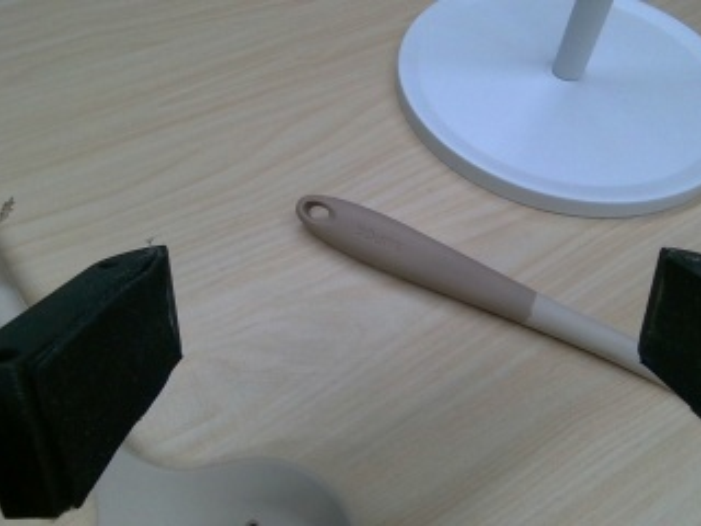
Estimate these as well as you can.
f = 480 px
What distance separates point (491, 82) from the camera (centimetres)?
28.3 cm
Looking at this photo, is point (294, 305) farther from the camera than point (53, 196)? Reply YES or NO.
NO
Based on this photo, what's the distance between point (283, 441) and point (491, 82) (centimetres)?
23.1 cm
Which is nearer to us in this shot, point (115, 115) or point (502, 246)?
point (502, 246)
